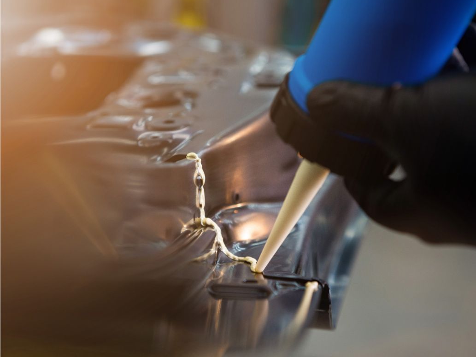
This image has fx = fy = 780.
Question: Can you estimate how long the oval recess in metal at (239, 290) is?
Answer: 2.6 centimeters.

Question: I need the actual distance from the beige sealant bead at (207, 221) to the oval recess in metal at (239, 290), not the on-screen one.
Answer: 3.6 centimeters.

